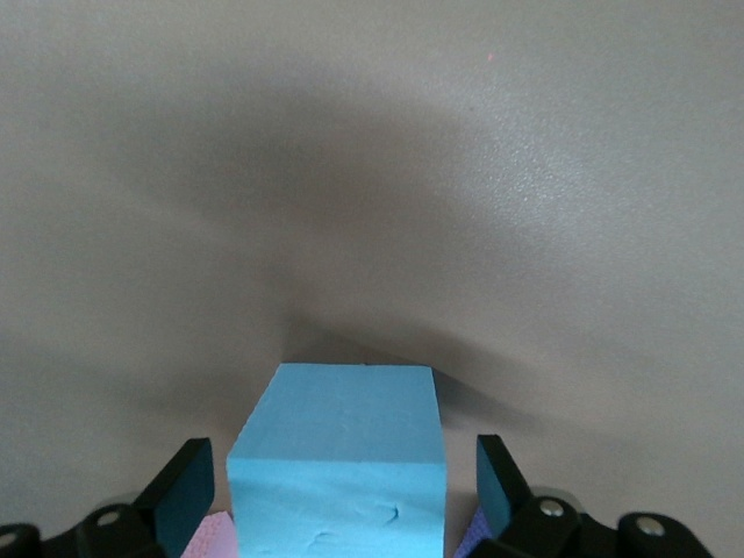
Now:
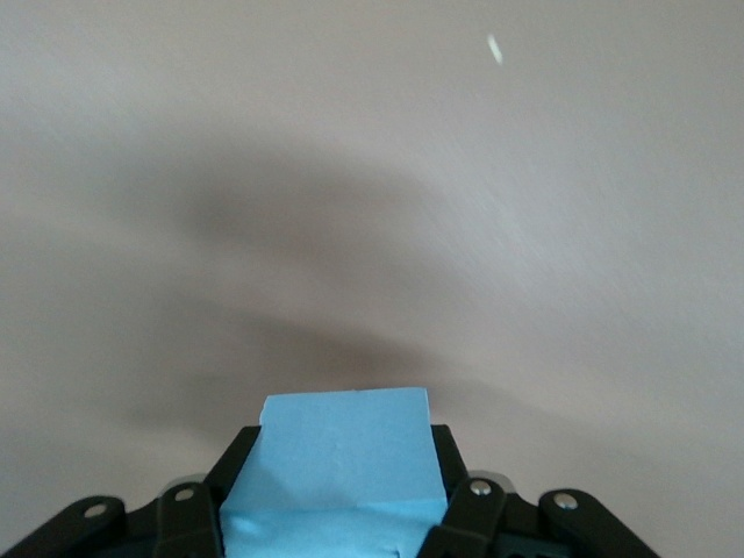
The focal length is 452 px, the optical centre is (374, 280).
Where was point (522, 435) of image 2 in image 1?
[492, 319]
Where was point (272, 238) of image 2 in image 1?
[177, 36]
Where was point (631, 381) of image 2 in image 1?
[639, 257]
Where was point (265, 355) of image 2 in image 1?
[172, 196]
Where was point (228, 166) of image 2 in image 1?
out of view
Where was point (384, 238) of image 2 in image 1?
[322, 41]
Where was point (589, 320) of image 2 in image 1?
[591, 169]
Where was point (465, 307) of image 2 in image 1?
[426, 143]
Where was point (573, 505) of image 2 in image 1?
on the gripper
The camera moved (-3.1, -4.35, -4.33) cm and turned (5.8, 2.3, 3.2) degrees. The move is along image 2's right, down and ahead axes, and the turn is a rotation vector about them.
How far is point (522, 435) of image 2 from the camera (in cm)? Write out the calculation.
Same point in image 1: (492, 319)
Lens distortion: small
With the camera's turn undone = (492, 319) rotated by (-5.8, -2.3, -3.2) degrees = (477, 359)
Disparity in y = 359 - 435 = -76 px
Pixels from centre = 359 - 280 = 79 px
Depth = (focal length × move down - pixels from centre × move ahead) / disparity = (452 × (-4.35) - 79 × (-4.33)) / (-76) = (-1966.2 - (-342.07)) / (-76) = -1624.13 / (-76) = 21.4 cm
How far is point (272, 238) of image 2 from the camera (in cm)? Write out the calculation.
Same point in image 1: (177, 36)
Lens distortion: small
With the camera's turn undone = (177, 36) rotated by (-5.8, -2.3, -3.2) degrees = (153, 100)
Disparity in y = 100 - 238 = -138 px
Pixels from centre = 100 - 280 = -180 px
Depth = (focal length × move down - pixels from centre × move ahead) / disparity = (452 × (-4.35) - (-180) × (-4.33)) / (-138) = (-1966.2 - 779.4) / (-138) = -2745.6 / (-138) = 19.9 cm
